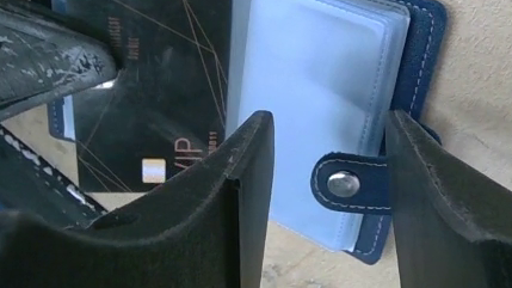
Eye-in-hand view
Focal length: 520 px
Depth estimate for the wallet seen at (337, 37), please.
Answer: The wallet seen at (337, 37) sits about 0.161 m away.
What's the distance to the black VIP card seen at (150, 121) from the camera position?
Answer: Its depth is about 0.188 m.
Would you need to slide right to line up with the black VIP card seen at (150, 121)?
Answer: no
